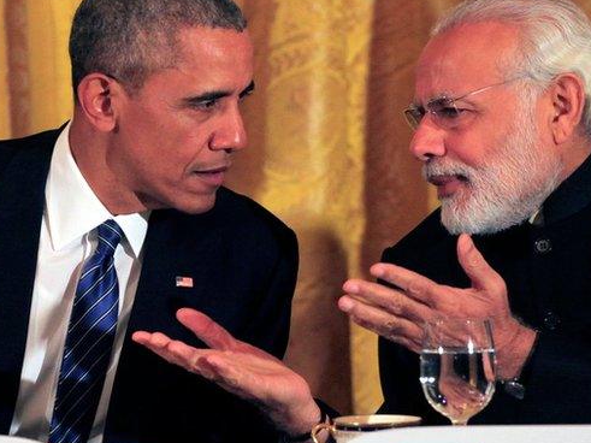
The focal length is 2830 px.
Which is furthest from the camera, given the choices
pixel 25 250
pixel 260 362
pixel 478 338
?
pixel 25 250

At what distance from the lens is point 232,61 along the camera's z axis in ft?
19.1

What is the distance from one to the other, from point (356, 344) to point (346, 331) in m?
0.06

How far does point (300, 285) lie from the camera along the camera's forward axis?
6.90m

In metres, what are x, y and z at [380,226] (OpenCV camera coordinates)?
(0.21, 0.01, 7.10)

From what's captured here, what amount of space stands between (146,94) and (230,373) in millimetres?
1407

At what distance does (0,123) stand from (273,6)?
80cm

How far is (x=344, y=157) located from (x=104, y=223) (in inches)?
49.8

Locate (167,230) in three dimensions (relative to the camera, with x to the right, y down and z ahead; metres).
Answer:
(-0.27, 0.02, 5.94)

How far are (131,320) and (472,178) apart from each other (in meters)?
0.76

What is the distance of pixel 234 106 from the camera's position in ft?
19.3

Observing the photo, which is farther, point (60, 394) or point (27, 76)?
point (27, 76)

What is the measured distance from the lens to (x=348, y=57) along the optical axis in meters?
7.08

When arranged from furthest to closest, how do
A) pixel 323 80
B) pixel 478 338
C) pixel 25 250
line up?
pixel 323 80 → pixel 25 250 → pixel 478 338

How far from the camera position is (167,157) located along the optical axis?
229 inches

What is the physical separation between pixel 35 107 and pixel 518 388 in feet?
8.25

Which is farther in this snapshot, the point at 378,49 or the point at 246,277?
the point at 378,49

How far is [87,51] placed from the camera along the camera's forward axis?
6.06 meters

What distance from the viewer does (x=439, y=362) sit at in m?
3.93

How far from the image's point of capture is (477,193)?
19.0ft

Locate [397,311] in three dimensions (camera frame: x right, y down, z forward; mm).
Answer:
(174, 153, 4824)

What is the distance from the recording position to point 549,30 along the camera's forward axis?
5899 mm
